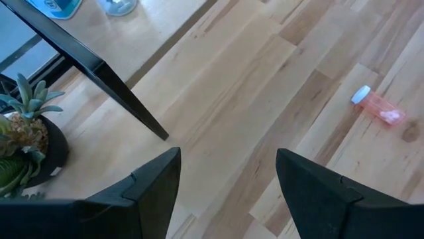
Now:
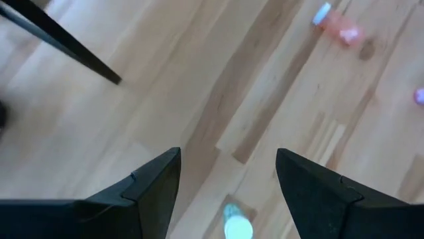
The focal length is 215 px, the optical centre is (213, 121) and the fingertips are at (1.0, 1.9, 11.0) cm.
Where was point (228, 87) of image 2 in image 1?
[266, 154]
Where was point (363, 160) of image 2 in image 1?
out of view
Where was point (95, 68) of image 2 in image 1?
[148, 124]
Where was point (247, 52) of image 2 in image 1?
[286, 122]
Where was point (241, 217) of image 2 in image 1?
out of view
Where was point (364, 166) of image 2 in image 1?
out of view
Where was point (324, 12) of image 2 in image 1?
[364, 93]
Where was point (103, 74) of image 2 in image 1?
[154, 130]
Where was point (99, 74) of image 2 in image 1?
[150, 129]
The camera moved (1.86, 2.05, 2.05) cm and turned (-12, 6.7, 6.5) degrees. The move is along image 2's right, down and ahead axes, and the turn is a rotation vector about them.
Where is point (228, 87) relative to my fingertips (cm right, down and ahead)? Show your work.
Same point in image 1: (266, 154)
Lens distortion: small
Without the rotation = (266, 154) rotated by (12, -6.7, -6.5) degrees = (240, 104)
Shift in y = 104 - 87 = 17 px
Pixels from centre = 104 - 121 = -17 px
Depth = (focal length * move down - pixels from centre * move ahead) / shift = (215 * 2.05 - (-17) * 2.05) / 17 = (440.75 - (-34.85)) / 17 = 475.6 / 17 = 28.0 cm
Right of the camera = (x - centre x) * depth / focal length = (228 - 213) * 28.0 / 215 = 2.0 cm
Down from the camera = (y - centre y) * depth / focal length = (87 - 121) * 28.0 / 215 = -4.4 cm
From the fingertips = (right, down, depth) - fingertips = (2.0, -4.4, 28.0) - (1.0, 1.9, 11.0) = (1.0, -6.3, 17.0) cm
Between the fingers? no
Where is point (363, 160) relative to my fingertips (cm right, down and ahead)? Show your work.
Same point in image 1: out of view, so can't triangulate
Estimated depth: about 27.3 cm
Right of the camera: about 19.2 cm
Down from the camera: about 5.0 cm
From the fingertips = (right, down, depth) - fingertips = (19.2, 5.0, 27.3) - (1.0, 1.9, 11.0) = (18.2, 3.1, 16.3) cm
Between the fingers? no
